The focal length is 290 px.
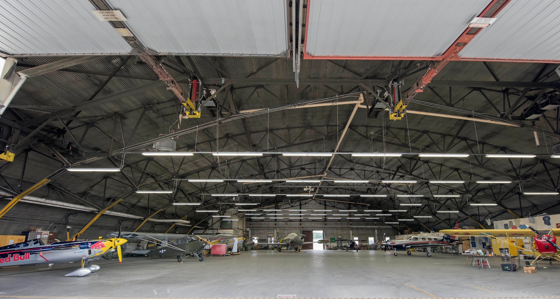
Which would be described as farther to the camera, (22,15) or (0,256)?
(0,256)

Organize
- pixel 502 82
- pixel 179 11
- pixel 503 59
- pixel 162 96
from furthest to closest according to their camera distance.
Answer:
pixel 162 96 → pixel 502 82 → pixel 503 59 → pixel 179 11

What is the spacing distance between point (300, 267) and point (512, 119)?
12.2 metres

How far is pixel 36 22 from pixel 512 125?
17.4 metres

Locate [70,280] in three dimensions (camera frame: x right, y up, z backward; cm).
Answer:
(-719, -449, -1050)

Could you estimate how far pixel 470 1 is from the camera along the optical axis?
4.73 meters

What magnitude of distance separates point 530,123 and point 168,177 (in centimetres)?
2221

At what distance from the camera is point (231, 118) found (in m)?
12.4

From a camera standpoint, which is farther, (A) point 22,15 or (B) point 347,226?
(B) point 347,226

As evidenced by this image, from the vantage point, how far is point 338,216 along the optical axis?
45.0m

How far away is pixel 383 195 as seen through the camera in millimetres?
21661

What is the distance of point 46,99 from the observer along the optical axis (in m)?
11.9

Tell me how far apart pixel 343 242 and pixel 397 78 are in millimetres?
39975

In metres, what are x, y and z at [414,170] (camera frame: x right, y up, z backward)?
(12.04, -1.89, -25.03)

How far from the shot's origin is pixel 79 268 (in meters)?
13.7

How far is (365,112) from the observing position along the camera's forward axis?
1581 centimetres

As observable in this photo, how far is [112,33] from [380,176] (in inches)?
964

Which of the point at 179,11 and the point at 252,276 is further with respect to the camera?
the point at 252,276

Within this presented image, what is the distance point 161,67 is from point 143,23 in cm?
258

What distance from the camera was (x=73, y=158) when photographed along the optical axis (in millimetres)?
14992

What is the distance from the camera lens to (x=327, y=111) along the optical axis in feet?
51.0

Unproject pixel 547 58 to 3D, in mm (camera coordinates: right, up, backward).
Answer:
(6241, 2107, -6243)

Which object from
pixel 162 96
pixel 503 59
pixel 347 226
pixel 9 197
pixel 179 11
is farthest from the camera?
pixel 347 226
